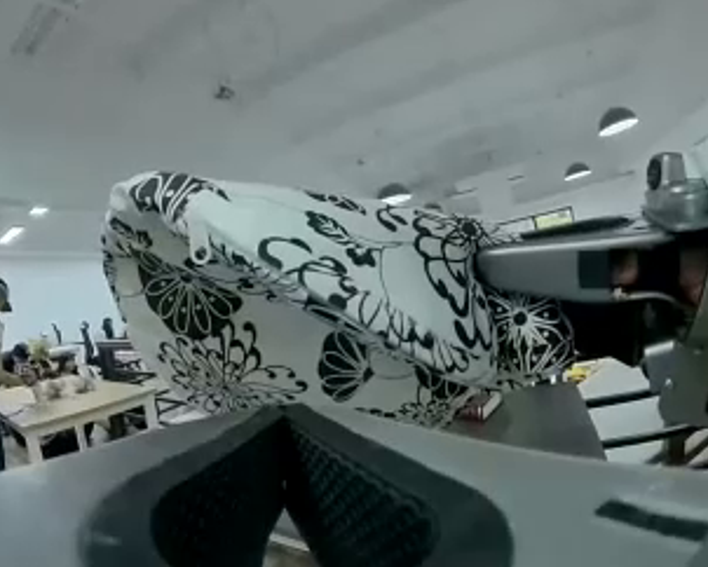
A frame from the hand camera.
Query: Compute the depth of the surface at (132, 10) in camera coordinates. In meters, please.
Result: 1.956 meters
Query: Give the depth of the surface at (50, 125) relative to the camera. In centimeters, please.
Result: 200.4 centimeters
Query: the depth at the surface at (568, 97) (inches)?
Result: 212.5 inches
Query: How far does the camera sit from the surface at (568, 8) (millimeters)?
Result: 3179 millimeters
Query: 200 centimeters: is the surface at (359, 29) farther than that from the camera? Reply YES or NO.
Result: YES
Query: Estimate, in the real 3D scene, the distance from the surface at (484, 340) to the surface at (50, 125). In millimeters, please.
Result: 3325 millimeters
